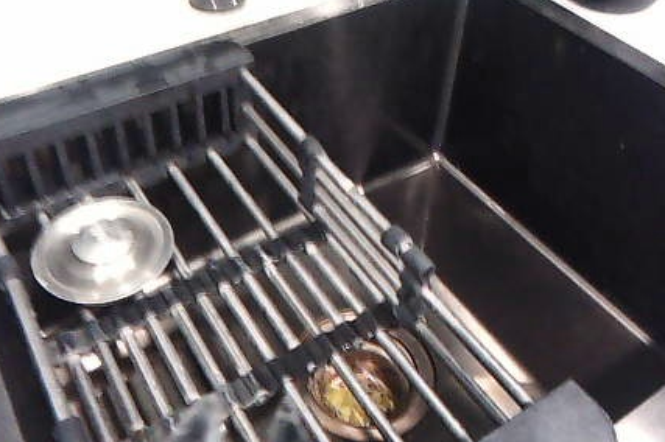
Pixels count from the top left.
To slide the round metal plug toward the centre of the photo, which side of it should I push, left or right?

left

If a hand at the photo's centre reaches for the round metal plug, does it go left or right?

left

